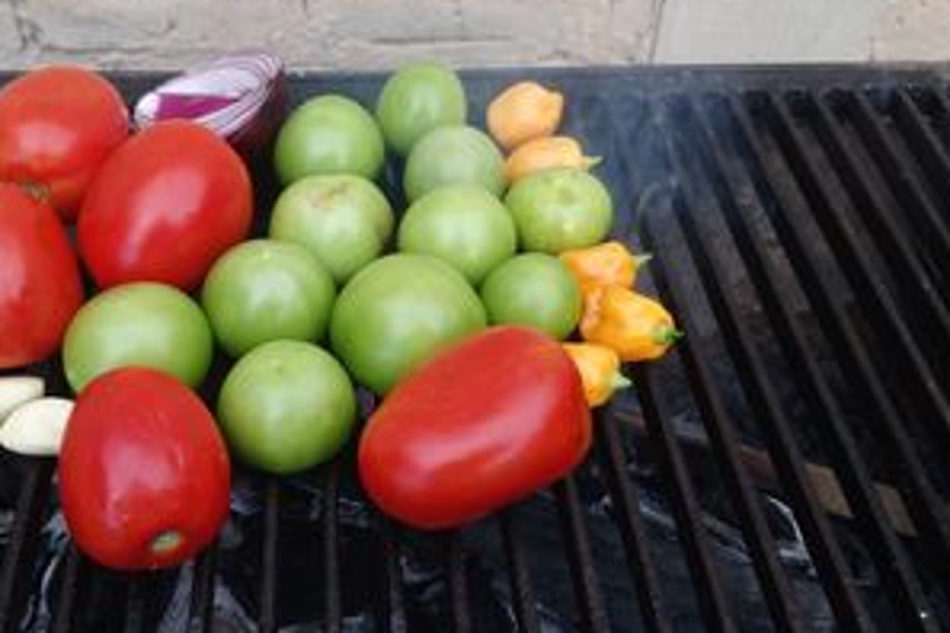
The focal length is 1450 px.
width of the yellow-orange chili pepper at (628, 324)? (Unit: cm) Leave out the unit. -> 2.2
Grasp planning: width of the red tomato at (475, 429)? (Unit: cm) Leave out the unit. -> 5.2
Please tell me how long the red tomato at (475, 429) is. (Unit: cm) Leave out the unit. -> 7.5
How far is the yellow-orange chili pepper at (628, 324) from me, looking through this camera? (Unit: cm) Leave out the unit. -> 51.4
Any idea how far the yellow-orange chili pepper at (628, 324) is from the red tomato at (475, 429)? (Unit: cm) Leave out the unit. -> 9.3
